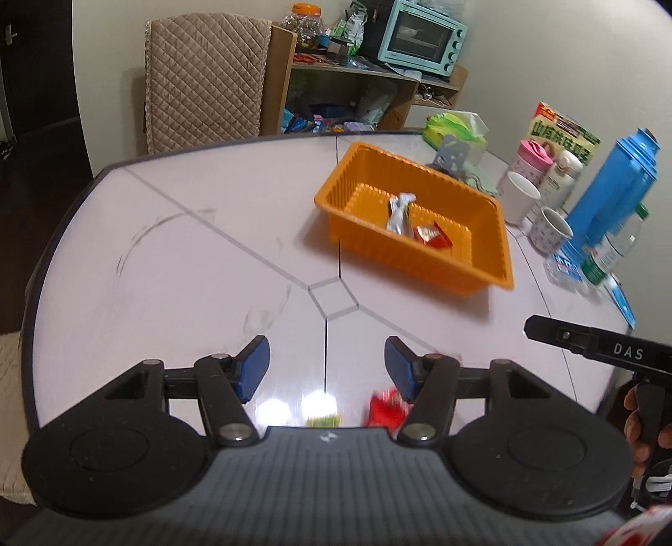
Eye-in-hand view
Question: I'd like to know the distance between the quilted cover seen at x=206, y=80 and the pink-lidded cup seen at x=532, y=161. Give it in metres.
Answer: 1.024 m.

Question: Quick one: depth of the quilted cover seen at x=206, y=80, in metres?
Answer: 0.888 m.

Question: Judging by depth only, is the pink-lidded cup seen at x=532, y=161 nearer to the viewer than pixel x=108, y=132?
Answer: Yep.

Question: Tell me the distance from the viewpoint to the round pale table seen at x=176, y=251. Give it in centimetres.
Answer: 36.1 cm.

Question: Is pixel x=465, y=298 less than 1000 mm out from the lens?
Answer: Yep.

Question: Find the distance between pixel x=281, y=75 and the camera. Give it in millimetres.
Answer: 899 mm.

